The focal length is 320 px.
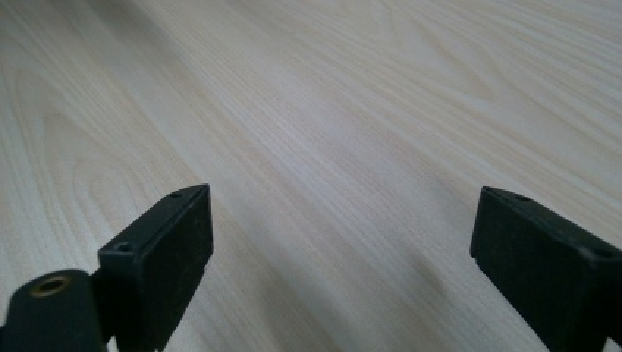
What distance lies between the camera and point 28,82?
16.9cm

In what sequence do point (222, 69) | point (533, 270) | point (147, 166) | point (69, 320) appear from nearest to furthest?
point (69, 320), point (533, 270), point (147, 166), point (222, 69)

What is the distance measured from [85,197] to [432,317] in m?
0.147

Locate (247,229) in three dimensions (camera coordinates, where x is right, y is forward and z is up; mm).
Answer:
(-25, 128, -21)

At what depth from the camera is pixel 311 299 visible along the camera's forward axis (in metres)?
0.115

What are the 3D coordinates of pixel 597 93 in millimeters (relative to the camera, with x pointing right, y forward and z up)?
(139, 152, 40)

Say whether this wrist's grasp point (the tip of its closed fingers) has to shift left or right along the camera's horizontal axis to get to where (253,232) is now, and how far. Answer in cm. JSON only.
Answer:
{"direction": "left", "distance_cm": 3.2}

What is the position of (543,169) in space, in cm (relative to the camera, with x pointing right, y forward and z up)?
(10.0, 13.5, 0.3)

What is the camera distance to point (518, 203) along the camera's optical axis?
80mm

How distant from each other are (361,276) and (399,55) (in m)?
0.118

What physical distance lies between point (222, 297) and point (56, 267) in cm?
6.7

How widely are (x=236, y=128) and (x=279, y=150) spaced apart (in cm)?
2.4

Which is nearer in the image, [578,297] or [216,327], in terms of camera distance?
[578,297]

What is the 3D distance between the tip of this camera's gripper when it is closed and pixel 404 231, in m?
0.034

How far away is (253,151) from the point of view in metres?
0.145

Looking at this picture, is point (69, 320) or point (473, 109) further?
point (473, 109)

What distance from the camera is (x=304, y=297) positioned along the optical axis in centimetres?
11.5

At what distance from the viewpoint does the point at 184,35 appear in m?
0.182

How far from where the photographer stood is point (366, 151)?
0.468 feet

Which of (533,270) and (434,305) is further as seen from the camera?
(434,305)

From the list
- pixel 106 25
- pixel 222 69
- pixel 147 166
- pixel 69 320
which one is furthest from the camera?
pixel 106 25

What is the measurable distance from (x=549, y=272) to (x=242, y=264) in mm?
95

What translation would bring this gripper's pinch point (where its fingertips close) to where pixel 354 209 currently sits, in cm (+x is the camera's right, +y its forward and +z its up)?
(0.9, 1.8, -0.5)

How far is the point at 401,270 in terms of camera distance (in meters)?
0.118

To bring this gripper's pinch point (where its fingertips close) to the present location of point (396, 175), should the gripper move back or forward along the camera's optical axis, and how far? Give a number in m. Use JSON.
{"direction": "forward", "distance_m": 0.024}

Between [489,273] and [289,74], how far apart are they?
0.127m

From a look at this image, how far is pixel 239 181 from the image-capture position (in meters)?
0.138
